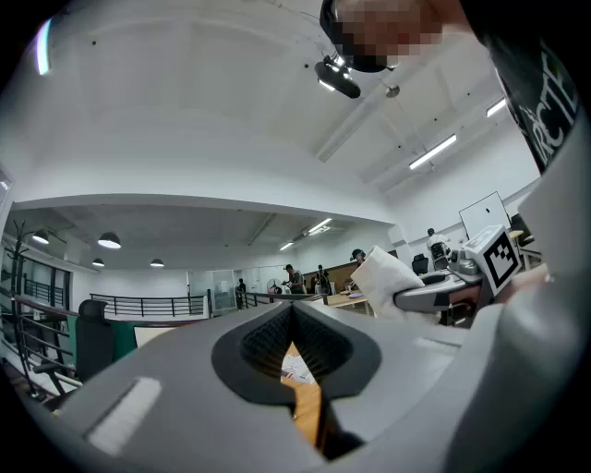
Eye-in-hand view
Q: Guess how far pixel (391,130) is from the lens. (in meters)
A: 2.309 meters
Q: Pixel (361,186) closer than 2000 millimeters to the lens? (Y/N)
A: N
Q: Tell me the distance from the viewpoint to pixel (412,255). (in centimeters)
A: 353.2 centimeters
